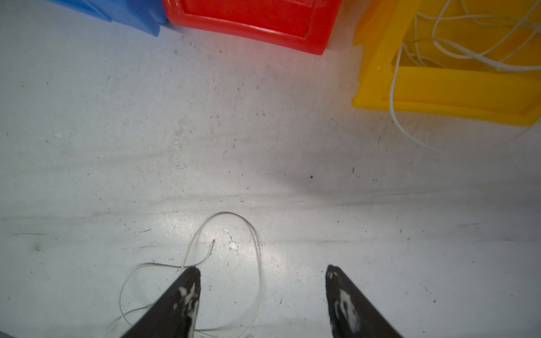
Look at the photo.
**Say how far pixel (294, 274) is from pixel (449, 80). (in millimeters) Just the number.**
182

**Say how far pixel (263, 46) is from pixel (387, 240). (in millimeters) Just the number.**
196

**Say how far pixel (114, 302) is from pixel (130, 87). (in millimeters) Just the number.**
207

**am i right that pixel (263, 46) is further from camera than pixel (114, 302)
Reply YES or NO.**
NO

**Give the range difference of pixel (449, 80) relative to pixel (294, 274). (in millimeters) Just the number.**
-58

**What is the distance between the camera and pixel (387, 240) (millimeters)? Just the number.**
170

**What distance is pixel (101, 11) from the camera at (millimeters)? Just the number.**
141

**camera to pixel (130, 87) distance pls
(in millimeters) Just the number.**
179

